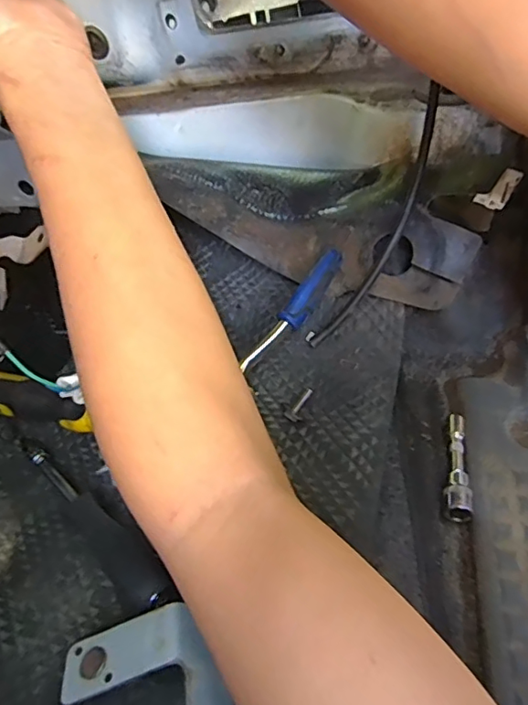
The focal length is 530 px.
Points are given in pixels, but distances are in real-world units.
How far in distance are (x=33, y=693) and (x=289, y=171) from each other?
38.0 centimetres

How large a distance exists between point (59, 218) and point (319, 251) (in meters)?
0.19

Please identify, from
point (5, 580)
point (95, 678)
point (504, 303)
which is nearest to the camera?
point (95, 678)

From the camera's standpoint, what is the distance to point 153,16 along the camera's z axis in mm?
495

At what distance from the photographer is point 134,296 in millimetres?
266

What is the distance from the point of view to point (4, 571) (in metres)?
0.32

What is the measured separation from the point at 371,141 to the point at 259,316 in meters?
0.17

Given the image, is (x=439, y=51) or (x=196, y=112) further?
(x=196, y=112)

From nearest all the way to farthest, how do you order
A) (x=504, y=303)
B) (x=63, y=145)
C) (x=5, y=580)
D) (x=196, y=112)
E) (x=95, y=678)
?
(x=95, y=678) < (x=63, y=145) < (x=5, y=580) < (x=504, y=303) < (x=196, y=112)

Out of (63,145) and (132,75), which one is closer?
(63,145)

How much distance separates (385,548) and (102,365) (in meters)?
0.18

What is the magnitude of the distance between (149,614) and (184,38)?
48.8cm

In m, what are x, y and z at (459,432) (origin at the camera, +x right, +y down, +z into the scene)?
(0.124, 0.050, 0.323)

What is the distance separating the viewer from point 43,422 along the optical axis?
39.5cm

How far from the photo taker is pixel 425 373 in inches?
14.83

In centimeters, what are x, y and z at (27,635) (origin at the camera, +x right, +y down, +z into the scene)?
(-12.4, 15.0, 29.0)

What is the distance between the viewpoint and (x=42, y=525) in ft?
1.11

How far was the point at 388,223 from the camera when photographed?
37.2 cm

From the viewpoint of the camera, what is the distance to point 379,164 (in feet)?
1.34

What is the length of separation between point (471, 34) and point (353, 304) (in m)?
0.19

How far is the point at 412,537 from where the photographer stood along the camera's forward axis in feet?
0.94

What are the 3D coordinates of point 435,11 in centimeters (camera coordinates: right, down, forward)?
(7.2, -14.2, 21.5)

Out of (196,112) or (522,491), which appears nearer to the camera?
(522,491)
